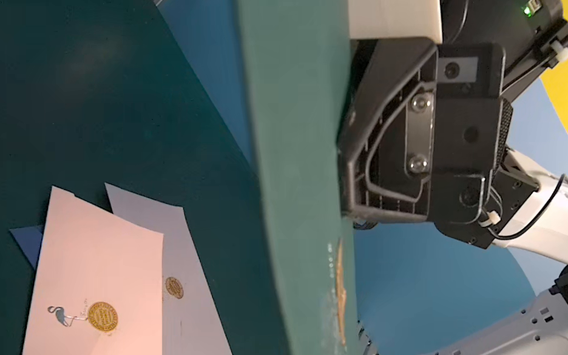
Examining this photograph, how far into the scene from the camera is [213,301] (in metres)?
0.478

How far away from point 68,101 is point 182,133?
0.552 ft

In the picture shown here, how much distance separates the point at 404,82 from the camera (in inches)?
5.12

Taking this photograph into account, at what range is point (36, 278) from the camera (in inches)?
13.33

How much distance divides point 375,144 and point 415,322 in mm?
696

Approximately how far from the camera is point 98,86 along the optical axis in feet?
1.753

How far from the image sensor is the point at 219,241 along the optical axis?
1.807 ft

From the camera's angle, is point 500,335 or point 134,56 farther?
point 134,56

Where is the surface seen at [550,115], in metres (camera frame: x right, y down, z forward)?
(0.437, -0.094, 0.628)

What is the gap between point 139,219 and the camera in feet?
1.517

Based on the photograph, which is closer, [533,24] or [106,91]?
[533,24]

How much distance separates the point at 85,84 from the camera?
0.519 metres

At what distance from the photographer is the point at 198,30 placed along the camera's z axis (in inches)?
31.27

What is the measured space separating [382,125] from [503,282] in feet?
2.205

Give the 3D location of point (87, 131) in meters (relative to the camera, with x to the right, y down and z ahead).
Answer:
(-0.199, -0.039, 0.477)

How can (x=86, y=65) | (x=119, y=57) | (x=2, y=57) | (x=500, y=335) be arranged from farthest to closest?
(x=119, y=57) → (x=86, y=65) → (x=2, y=57) → (x=500, y=335)

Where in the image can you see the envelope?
(297, 165)

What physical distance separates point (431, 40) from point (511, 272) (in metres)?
0.659
